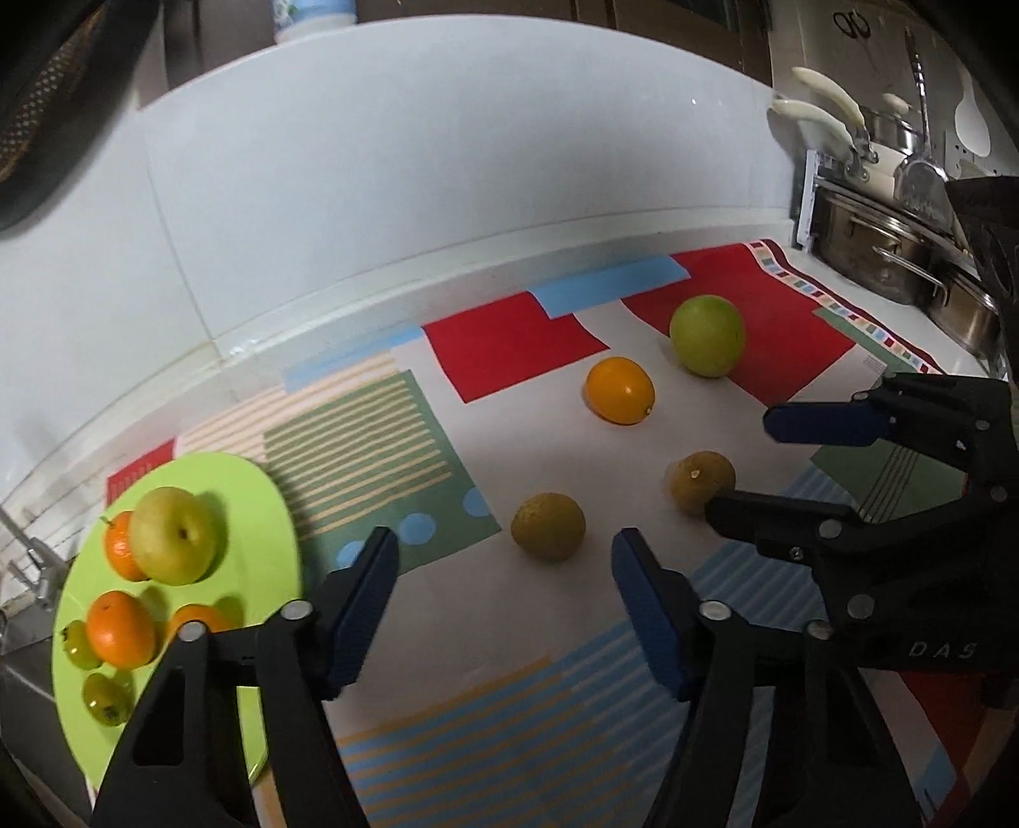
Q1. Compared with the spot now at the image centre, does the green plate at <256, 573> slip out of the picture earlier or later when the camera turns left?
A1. later

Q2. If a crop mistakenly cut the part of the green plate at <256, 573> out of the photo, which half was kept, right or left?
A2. right

